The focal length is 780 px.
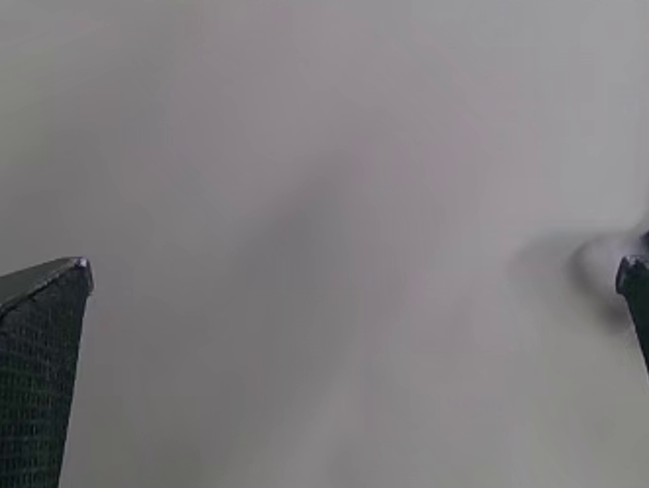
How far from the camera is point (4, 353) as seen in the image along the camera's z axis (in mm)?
71

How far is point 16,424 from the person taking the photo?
0.235 ft

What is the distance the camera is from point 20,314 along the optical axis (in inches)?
2.98

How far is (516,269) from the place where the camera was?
197 millimetres

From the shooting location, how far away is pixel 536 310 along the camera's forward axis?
188 mm

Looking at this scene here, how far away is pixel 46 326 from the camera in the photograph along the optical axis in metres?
0.08

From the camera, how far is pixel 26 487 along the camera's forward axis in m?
0.07
